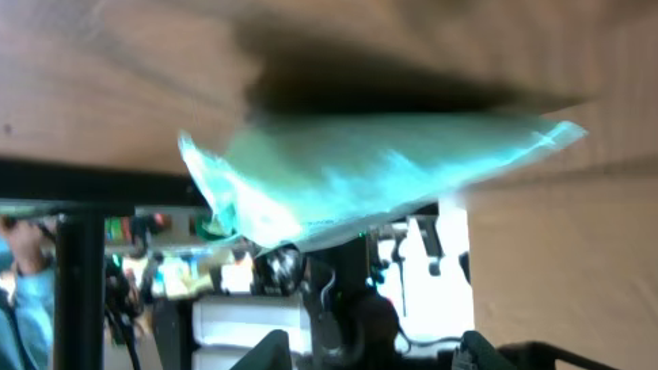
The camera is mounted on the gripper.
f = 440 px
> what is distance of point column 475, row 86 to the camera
roughly 5.4 inches
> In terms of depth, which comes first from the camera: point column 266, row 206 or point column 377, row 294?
point column 266, row 206
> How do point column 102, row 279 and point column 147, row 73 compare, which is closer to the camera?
point column 147, row 73
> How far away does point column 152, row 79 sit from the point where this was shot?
roughly 4.9 inches
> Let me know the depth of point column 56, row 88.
roughly 5.1 inches
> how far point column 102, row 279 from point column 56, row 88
roughly 6.8 inches
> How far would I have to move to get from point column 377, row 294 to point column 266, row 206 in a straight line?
roughly 13.2 inches
